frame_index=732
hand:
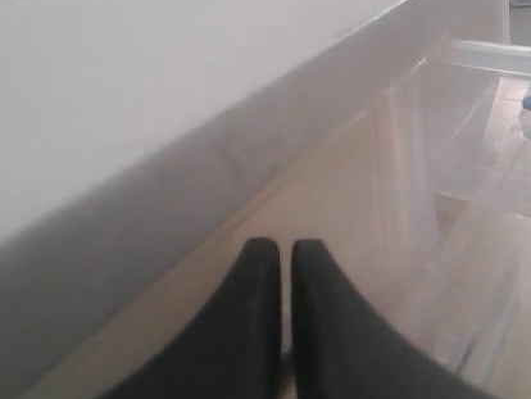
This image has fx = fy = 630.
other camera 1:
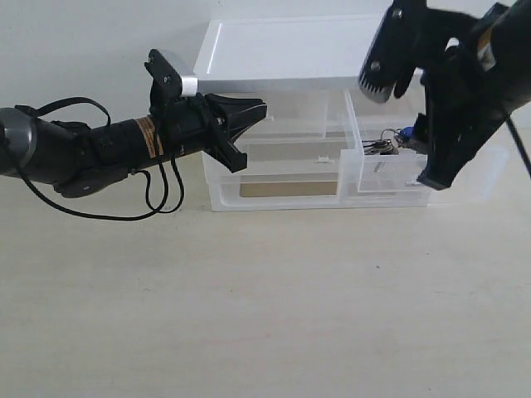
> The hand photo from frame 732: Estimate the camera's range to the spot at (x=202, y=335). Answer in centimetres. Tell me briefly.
I'd say 8 cm.
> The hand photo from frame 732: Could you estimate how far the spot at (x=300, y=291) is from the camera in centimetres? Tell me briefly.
Estimated at 10 cm.
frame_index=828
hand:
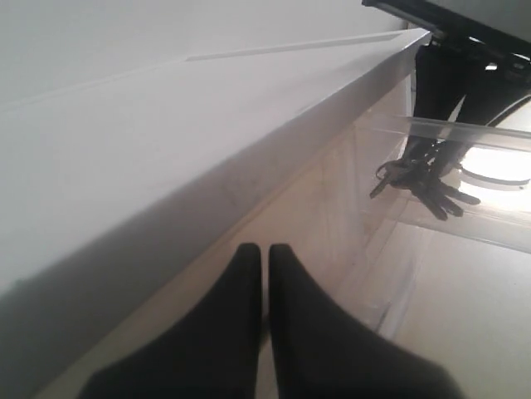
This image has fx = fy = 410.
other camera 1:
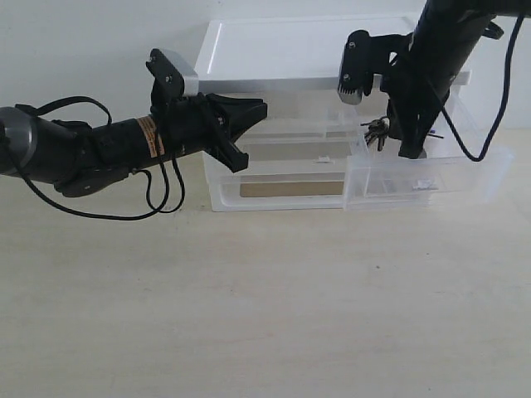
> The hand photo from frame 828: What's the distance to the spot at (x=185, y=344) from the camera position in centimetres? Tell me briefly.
About 7 cm.
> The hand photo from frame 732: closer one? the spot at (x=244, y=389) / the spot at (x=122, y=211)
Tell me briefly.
The spot at (x=244, y=389) sits closer.
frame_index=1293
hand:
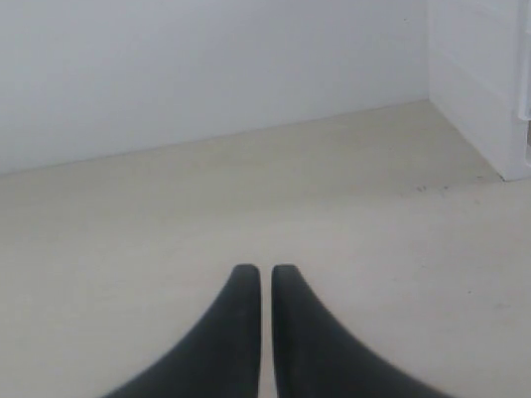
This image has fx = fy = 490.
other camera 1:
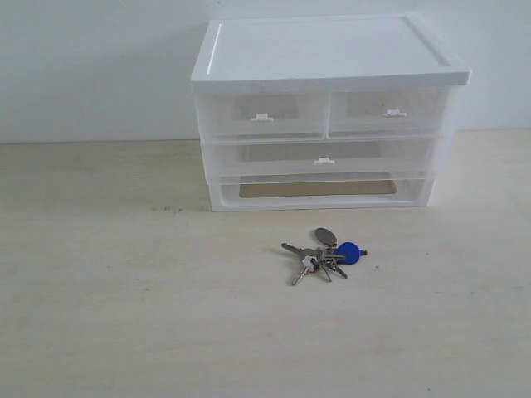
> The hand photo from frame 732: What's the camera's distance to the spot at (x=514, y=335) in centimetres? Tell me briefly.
Its depth is about 39 cm.
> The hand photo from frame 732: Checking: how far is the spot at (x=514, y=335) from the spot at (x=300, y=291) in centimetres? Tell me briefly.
Best guess: 33 cm.
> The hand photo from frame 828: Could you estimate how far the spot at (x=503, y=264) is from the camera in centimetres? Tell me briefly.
41 cm or so.
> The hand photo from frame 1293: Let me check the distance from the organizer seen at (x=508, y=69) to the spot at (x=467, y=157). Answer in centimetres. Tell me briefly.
That's roughly 10 cm.
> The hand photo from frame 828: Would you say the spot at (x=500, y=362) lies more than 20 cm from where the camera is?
yep
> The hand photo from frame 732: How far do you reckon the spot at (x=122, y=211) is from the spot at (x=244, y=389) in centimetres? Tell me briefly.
3 cm or so.
